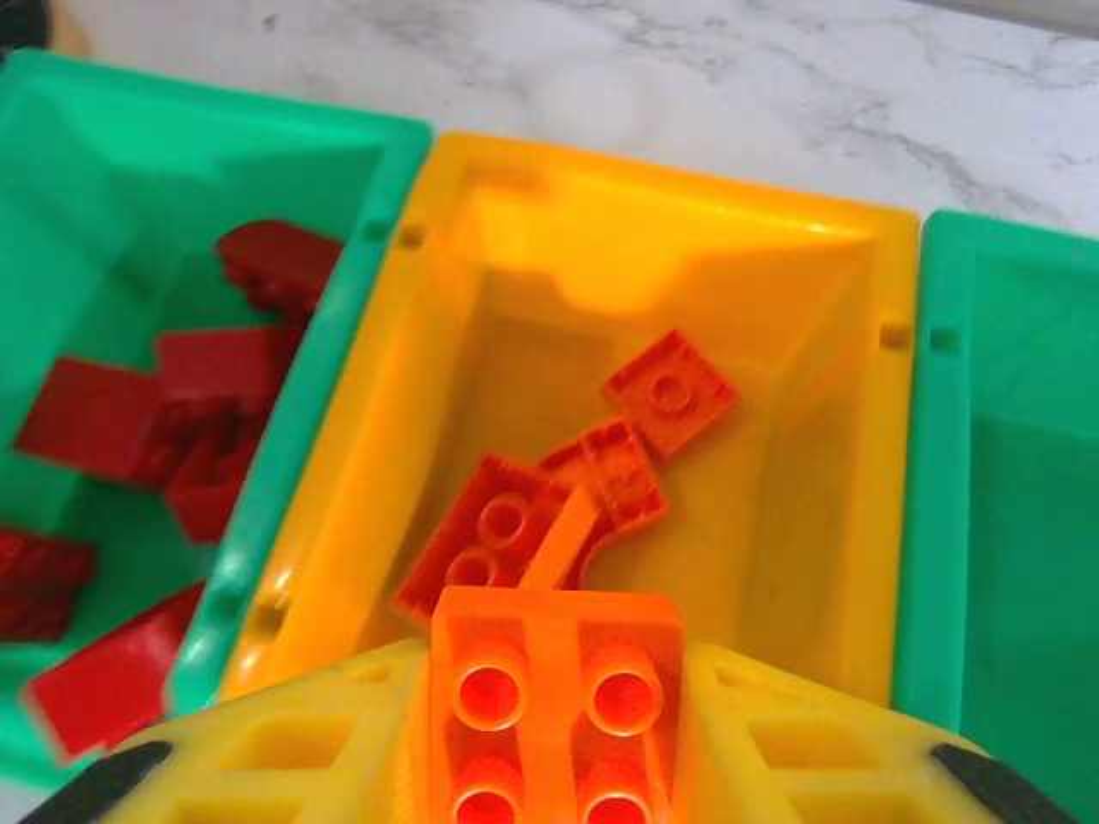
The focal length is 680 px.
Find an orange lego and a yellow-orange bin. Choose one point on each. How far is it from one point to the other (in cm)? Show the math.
Orange lego: at (670, 390), depth ≈ 21.5 cm
Yellow-orange bin: at (543, 261), depth ≈ 19.9 cm
Gap across the image ≈ 5.5 cm
Depth gap = 21.5 - 19.9 = 1.6 cm
Straight-line distance = √(gap across the image² + depth gap²) = √(5.5² + 1.6²) = 5.7 cm
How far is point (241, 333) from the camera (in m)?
0.190
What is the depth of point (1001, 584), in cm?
20.3
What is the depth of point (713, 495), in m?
0.213
